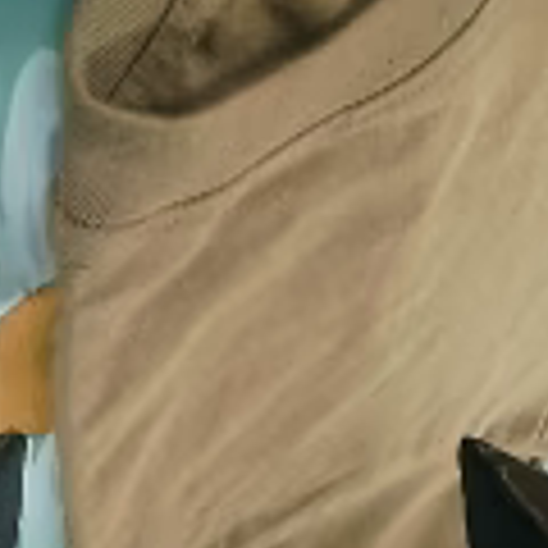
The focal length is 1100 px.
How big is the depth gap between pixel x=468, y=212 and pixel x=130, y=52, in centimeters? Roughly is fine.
11 cm

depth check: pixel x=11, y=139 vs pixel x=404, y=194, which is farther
pixel x=404, y=194

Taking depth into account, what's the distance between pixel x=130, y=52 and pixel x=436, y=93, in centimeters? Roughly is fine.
9 cm

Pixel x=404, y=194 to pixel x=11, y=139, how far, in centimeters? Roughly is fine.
11 cm

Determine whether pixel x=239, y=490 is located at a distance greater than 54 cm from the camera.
no

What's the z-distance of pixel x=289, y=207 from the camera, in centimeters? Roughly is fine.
23 cm

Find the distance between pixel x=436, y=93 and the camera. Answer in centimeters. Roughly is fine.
24 cm

